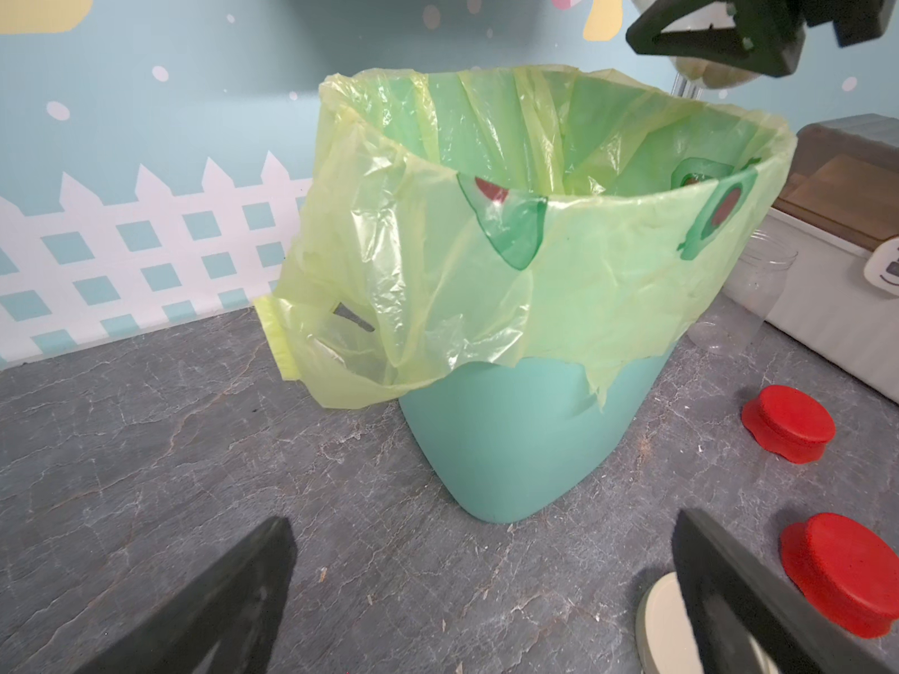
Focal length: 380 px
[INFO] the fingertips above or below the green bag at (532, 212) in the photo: Below.
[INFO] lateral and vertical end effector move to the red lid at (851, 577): Right: 25.6 cm, down: 17.3 cm.
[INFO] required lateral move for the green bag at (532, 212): Right.
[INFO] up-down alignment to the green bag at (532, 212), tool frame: Up: 6.5 cm.
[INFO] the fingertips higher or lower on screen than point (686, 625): Higher.
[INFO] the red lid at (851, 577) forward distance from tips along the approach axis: 9.6 cm.
